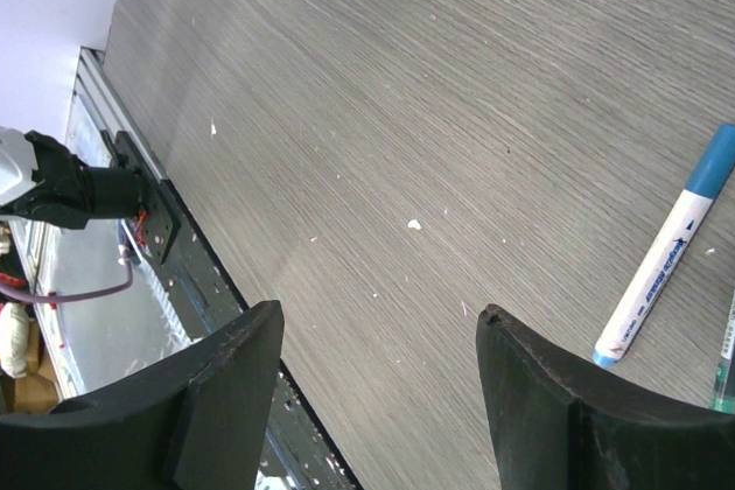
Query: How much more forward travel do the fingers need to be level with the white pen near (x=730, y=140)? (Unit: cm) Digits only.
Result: 8.6
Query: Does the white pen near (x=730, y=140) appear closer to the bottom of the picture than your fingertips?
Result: no
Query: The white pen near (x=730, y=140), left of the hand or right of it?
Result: right
